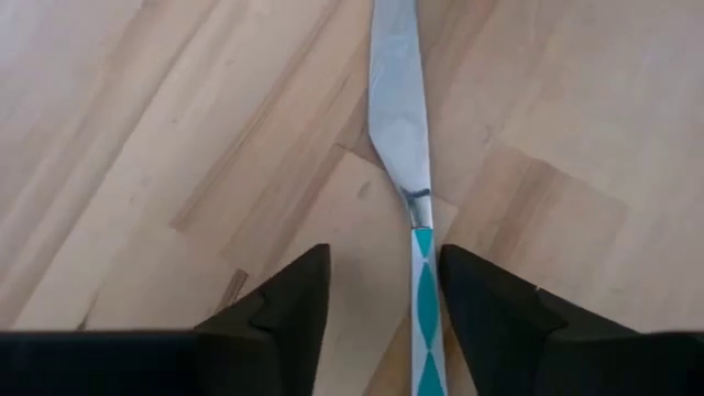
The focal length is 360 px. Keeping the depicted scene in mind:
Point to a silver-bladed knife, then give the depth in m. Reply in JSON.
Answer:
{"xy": [398, 110], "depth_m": 0.115}

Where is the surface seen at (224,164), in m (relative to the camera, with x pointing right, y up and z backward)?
(-0.043, 0.012, -0.118)

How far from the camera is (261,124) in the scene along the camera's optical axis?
119mm

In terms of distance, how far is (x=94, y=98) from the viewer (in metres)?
0.126

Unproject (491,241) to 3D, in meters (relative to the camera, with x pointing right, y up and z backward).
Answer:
(0.041, -0.012, -0.108)

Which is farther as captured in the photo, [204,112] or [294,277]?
[204,112]

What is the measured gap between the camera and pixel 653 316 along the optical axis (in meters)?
0.101

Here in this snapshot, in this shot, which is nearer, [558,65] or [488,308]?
[488,308]

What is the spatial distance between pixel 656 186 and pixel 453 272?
0.070 m

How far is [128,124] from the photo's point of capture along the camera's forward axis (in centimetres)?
12.4

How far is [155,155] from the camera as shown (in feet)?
0.397

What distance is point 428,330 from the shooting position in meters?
0.104

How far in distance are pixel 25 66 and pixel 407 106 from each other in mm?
141

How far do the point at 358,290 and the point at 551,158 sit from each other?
2.85 inches

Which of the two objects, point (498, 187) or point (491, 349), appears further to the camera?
point (498, 187)

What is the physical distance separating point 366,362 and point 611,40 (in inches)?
5.02

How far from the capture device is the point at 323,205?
0.114 m

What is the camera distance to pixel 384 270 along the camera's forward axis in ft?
0.358
